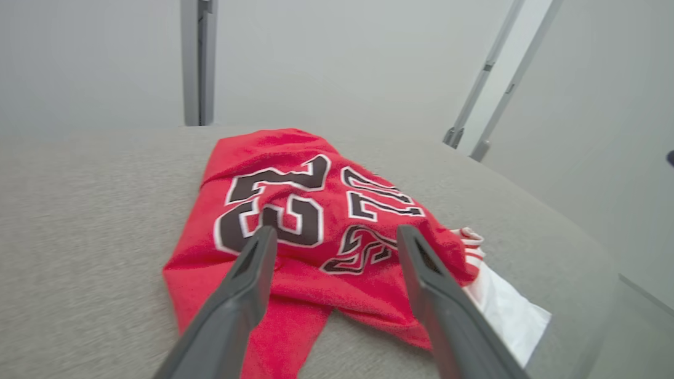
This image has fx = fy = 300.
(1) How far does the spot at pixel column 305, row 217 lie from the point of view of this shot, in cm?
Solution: 21.4 cm
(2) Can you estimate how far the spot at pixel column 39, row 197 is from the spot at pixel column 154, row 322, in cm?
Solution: 15.3 cm
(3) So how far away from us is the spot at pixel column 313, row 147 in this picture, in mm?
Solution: 291 mm
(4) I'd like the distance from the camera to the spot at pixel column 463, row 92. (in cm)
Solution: 113.1 cm
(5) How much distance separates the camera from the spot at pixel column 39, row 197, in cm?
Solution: 22.8 cm
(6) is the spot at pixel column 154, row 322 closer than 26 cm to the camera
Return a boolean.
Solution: True
